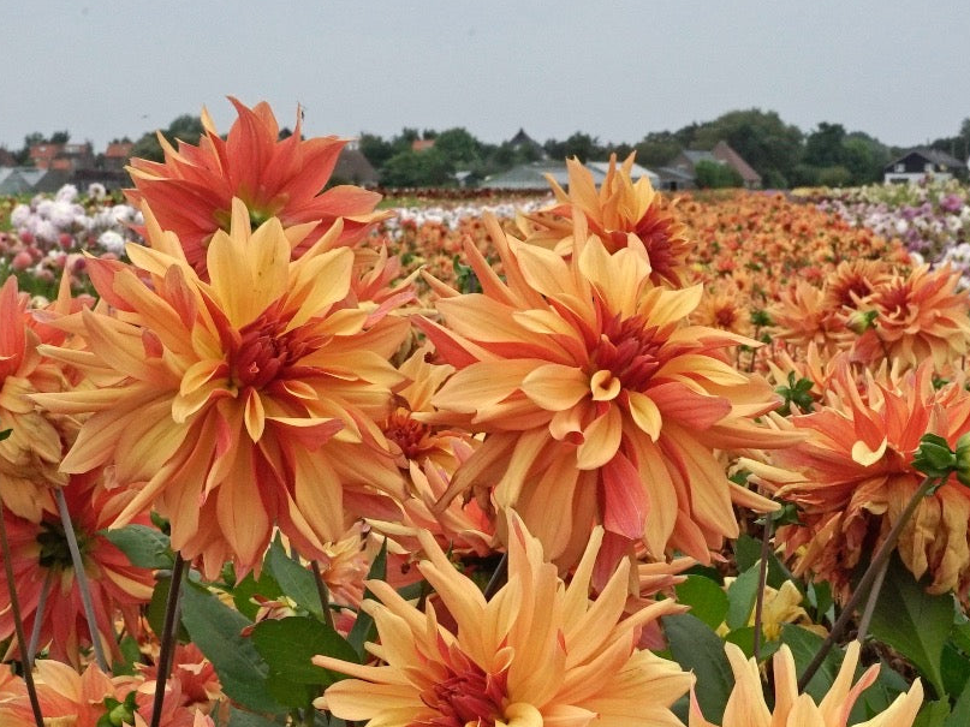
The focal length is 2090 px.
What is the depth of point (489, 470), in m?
0.814
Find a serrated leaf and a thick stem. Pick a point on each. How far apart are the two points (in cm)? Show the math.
Serrated leaf: pixel (912, 620), depth ≈ 95.8 cm
Thick stem: pixel (15, 605), depth ≈ 93.3 cm
Gap in the image plane ≈ 40.7 cm
Depth gap = 95.8 − 93.3 = 2.5 cm
Distance = √(gap in the image plane² + depth gap²) = √(40.7² + 2.5²) = 40.8 cm
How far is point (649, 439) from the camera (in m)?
0.800
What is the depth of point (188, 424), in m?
0.795
